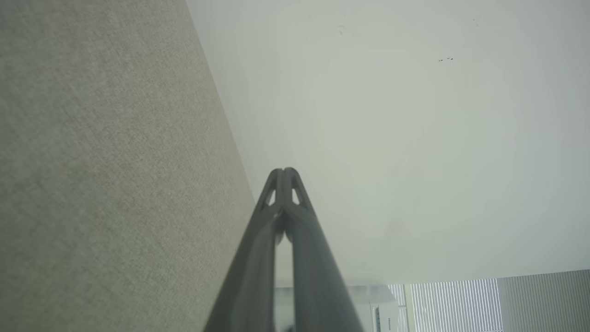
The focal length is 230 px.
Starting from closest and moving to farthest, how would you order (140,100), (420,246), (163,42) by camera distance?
1. (140,100)
2. (163,42)
3. (420,246)

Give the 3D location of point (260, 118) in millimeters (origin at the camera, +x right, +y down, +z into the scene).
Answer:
(-96, -113, 646)

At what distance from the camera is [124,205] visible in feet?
0.52

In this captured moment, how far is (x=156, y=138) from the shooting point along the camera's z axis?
0.654 ft

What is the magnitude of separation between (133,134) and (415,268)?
1128 millimetres

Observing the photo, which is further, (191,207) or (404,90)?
(404,90)

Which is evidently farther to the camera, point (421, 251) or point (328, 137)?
point (421, 251)

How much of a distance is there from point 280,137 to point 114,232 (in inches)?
21.55

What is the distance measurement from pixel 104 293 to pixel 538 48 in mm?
870

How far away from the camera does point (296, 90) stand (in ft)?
1.96

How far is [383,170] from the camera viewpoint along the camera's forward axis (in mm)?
732

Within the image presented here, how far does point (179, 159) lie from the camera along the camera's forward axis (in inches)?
9.04

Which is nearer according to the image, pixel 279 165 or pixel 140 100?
pixel 140 100

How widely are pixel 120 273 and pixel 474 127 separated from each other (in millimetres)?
815

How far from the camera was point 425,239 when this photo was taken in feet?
2.98

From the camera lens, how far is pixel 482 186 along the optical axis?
746 millimetres

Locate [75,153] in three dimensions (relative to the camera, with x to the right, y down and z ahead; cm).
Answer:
(-12.9, -0.2, 12.8)

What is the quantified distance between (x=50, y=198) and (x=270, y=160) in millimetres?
616

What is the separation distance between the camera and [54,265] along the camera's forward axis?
11.4 cm

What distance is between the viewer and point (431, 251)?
36.28 inches

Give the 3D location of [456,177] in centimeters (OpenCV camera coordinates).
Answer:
(53.4, 6.6, 73.3)

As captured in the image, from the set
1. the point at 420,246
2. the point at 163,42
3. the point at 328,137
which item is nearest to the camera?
the point at 163,42

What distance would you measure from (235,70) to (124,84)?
0.44 meters
